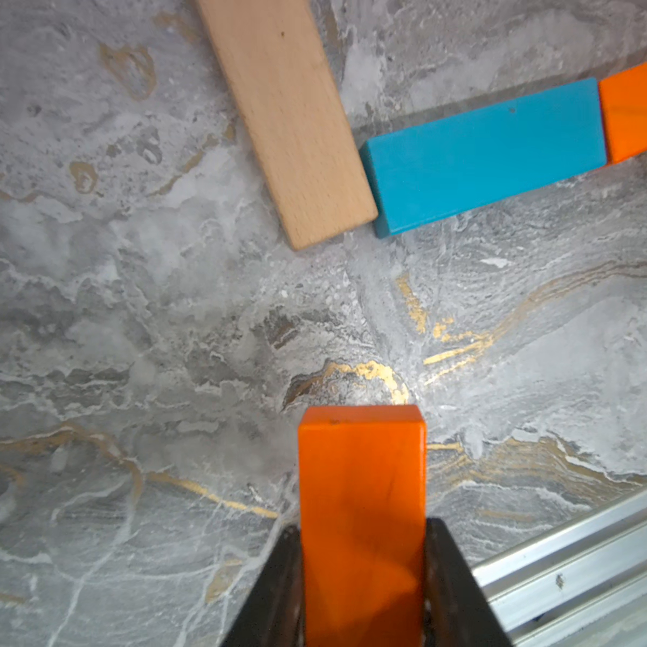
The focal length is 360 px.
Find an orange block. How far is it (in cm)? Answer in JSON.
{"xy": [362, 446], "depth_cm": 8.2}
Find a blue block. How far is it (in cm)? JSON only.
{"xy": [445, 167], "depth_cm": 14.9}
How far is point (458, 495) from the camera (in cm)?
18.8
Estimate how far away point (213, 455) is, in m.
0.162
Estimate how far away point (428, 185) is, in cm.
14.9
